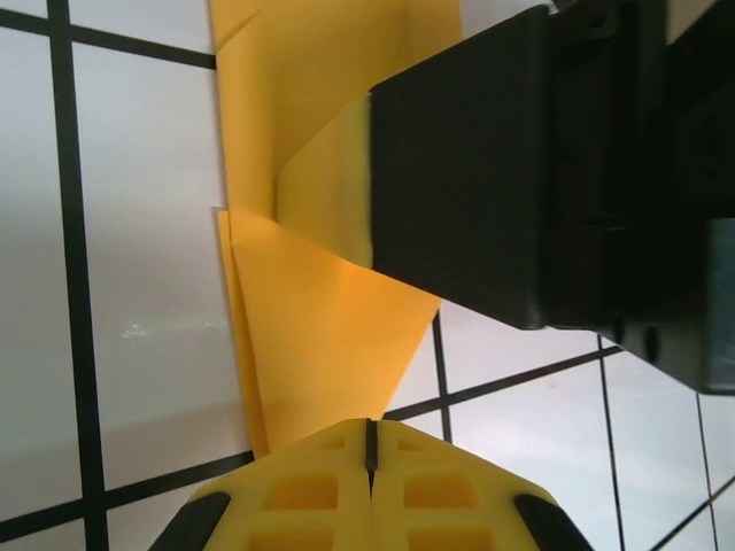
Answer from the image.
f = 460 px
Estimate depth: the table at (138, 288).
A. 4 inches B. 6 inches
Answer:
A. 4 inches
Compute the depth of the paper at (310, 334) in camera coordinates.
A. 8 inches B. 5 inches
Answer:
B. 5 inches
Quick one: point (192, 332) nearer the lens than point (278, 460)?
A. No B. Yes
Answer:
A. No
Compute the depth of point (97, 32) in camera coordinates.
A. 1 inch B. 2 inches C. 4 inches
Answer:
C. 4 inches
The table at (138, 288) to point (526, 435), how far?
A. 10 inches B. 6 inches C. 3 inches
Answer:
B. 6 inches
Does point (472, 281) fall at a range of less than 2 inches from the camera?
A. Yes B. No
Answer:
B. No
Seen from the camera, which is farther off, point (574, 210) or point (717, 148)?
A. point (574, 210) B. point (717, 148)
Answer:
A. point (574, 210)
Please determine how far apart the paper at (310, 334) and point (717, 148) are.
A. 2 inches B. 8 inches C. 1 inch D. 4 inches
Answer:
D. 4 inches
